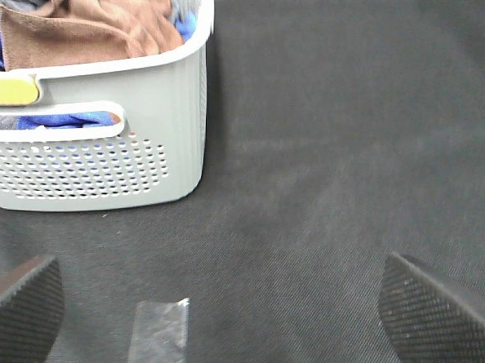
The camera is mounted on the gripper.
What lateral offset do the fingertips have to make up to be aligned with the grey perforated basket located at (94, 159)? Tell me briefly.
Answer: 10.8 cm to the left, more or less.
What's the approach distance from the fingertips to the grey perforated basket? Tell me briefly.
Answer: About 23.5 cm along the axis.
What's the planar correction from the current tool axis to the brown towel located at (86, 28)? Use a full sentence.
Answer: Move the gripper 13.6 cm to the left and 6.8 cm up.
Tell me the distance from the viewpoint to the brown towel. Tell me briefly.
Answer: Somewhere near 42.1 cm.
